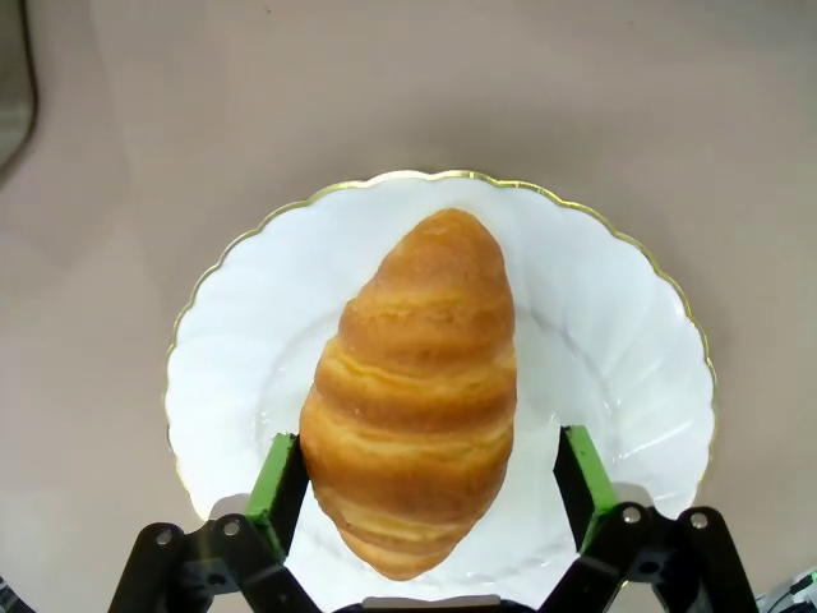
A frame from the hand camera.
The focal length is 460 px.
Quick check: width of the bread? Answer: 6.0 cm
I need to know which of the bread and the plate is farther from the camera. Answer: The plate
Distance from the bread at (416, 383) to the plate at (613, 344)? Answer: 7.0 cm
